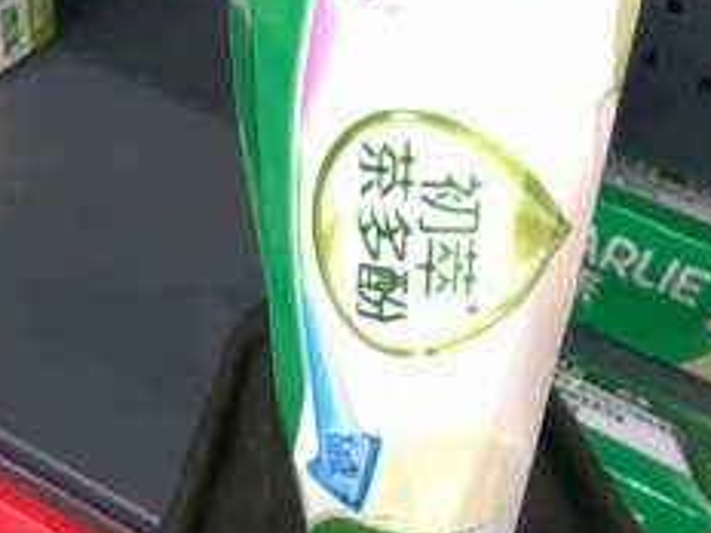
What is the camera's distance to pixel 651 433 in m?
0.236

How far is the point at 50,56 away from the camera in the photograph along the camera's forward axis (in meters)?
0.384

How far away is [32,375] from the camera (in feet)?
0.910

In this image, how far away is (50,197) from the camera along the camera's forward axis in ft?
1.084

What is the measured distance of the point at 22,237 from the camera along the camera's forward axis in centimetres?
31.6

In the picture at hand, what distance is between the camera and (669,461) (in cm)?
23.2

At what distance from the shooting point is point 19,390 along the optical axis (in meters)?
0.273

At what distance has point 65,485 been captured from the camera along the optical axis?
0.835 ft

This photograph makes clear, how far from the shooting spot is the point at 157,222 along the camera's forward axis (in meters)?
0.331
